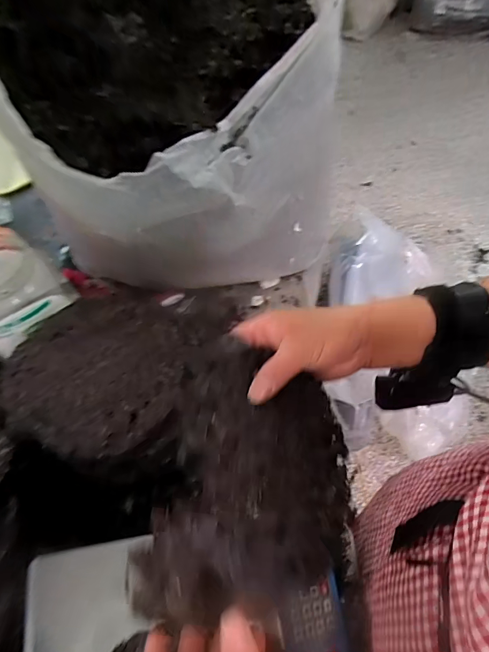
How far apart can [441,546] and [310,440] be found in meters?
0.134

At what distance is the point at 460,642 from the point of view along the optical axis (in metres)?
0.194

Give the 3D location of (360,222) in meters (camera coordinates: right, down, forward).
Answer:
(0.405, -0.325, 1.451)

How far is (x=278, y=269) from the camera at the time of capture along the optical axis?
2.693ft

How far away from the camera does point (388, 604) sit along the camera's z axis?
0.301 m

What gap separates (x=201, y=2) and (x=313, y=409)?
686 millimetres

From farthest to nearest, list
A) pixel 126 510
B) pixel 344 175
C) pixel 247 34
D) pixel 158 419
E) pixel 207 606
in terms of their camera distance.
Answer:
1. pixel 344 175
2. pixel 247 34
3. pixel 126 510
4. pixel 158 419
5. pixel 207 606

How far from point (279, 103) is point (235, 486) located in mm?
570

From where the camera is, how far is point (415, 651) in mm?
245

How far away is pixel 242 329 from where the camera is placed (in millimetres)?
322

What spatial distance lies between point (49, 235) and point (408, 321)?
88.8 centimetres

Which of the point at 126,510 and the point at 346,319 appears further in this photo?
the point at 126,510

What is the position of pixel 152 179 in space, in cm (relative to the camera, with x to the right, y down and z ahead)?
(-9.9, -15.6, 53.5)

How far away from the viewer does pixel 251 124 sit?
0.643m

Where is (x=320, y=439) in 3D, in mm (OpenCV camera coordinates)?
(60, 91, 303)

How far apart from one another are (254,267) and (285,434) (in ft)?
1.689

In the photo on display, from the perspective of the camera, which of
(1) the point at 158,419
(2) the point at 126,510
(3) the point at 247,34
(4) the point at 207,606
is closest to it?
(4) the point at 207,606

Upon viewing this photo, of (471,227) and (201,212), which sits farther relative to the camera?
(471,227)

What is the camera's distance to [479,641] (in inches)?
6.67

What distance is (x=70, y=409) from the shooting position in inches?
19.01

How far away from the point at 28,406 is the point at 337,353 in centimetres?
36.8

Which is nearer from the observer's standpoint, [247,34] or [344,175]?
[247,34]

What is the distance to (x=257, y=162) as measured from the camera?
637mm
